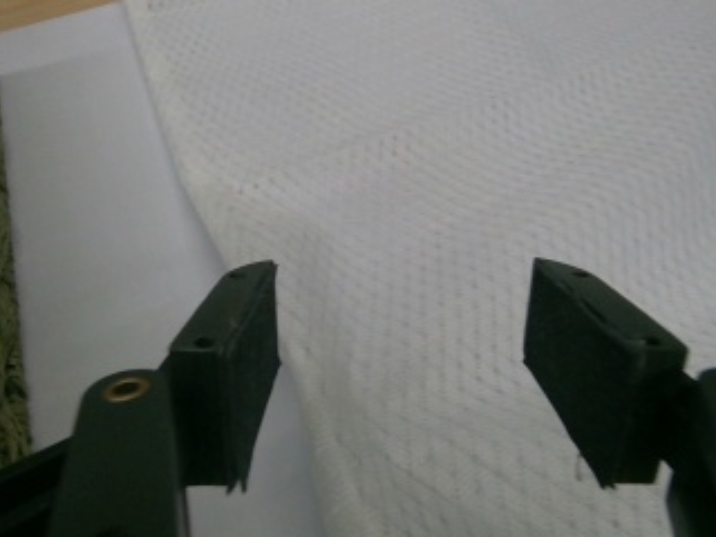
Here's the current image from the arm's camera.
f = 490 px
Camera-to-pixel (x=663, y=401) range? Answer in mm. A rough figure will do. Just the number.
70

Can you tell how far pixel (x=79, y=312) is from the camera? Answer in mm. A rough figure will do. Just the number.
175

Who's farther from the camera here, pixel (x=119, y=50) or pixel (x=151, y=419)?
pixel (x=119, y=50)

